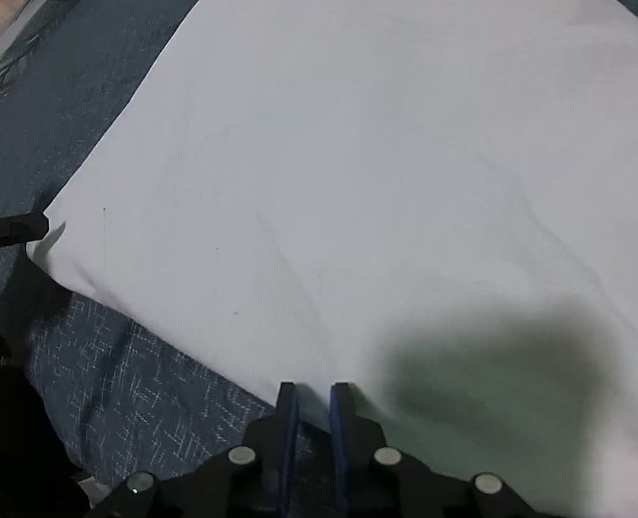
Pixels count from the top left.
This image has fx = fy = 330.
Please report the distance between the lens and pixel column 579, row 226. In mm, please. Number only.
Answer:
96
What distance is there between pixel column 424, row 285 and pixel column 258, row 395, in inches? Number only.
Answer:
2.9
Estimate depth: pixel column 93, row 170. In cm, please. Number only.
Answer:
19.0
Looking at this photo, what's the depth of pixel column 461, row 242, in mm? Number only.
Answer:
109
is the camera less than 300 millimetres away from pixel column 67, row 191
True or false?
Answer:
true
